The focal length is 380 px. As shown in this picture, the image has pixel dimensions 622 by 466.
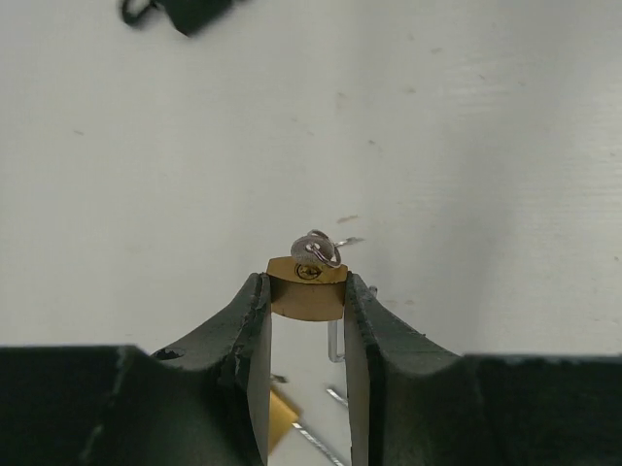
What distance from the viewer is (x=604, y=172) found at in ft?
0.725

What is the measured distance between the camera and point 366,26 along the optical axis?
0.268 m

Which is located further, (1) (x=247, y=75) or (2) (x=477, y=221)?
(1) (x=247, y=75)

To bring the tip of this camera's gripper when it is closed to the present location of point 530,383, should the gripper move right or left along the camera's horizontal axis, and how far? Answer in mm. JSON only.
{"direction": "right", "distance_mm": 18}

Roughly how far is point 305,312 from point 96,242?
31.3 cm

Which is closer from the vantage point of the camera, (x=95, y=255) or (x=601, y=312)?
(x=601, y=312)

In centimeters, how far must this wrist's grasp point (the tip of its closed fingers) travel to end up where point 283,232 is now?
15.2

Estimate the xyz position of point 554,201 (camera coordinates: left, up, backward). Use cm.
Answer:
(-14.9, 2.2, -23.1)

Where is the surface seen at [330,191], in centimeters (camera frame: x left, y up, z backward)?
(-1.4, 3.3, -28.3)

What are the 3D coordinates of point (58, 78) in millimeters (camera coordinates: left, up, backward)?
(257, 161, -383)

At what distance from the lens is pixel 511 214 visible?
24.0 centimetres

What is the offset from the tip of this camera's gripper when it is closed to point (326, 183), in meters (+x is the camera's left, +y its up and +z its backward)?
(-0.011, 0.058, -0.135)

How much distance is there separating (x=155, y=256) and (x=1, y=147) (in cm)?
24.7

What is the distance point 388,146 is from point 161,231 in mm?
211

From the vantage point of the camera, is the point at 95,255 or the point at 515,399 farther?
the point at 95,255

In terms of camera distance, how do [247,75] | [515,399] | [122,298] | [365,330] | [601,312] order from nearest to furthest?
[515,399]
[365,330]
[601,312]
[247,75]
[122,298]

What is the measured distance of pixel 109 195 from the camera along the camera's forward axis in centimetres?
36.4

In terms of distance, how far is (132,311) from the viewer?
0.359 meters

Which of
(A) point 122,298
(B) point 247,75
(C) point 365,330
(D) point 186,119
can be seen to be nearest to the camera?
(C) point 365,330

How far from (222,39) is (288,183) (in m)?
0.135

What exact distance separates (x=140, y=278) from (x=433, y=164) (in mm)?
275

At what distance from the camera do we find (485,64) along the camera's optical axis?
0.241 meters

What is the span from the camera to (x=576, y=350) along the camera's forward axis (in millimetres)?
230

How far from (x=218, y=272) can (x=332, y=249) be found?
0.656 ft

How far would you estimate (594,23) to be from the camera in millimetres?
220

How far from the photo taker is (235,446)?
7.0cm

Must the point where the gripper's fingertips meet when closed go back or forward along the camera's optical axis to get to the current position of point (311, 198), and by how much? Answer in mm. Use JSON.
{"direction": "forward", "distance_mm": 139}
